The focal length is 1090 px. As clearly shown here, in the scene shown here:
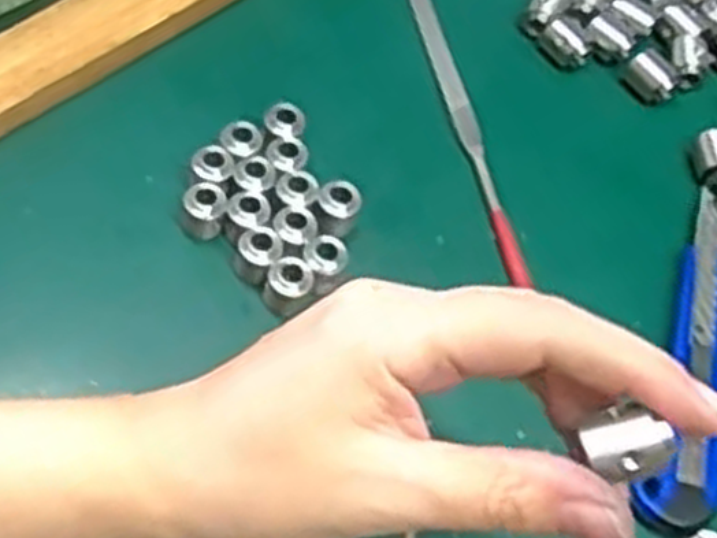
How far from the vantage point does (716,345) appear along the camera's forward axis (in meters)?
0.414

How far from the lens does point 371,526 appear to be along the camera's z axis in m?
0.264

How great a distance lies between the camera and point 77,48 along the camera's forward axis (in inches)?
16.29

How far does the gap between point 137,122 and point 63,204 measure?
1.87 inches

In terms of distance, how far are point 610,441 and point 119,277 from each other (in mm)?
196

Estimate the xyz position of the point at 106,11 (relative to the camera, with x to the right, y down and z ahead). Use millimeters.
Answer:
(-100, -103, 424)

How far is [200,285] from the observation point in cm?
39.7

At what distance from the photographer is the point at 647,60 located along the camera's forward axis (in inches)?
18.19

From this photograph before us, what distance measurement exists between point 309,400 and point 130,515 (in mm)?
56

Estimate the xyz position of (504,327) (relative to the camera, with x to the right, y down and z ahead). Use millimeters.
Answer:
(30, 13, 256)

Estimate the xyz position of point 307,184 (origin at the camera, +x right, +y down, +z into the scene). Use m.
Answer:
(-0.020, -0.031, 0.405)

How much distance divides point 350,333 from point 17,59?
21.5 cm

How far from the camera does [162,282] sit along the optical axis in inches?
15.58

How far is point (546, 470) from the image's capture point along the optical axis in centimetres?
25.6

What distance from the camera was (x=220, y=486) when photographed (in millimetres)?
266

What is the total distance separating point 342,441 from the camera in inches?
10.29
